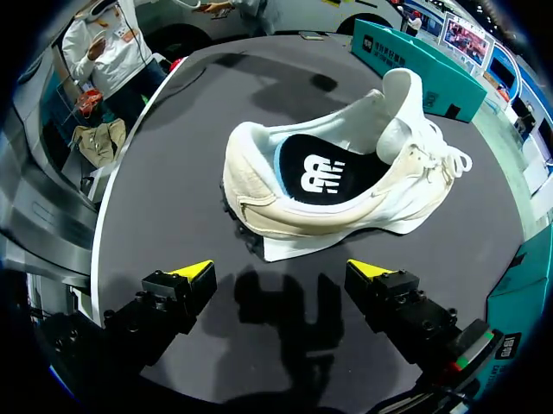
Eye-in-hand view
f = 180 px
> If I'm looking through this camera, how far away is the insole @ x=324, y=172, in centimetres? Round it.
~13 centimetres.
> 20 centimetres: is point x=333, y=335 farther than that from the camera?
No.
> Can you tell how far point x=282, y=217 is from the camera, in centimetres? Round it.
~10 centimetres.
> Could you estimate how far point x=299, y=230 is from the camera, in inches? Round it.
~5 inches.
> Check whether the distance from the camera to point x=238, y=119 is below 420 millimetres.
Yes.
